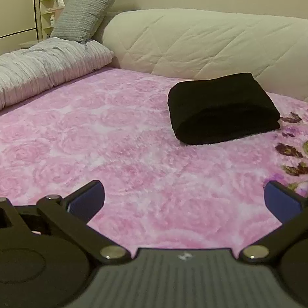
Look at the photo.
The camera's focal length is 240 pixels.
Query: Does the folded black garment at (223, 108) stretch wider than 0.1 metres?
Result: Yes
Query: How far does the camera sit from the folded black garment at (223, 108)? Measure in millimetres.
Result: 367 millimetres
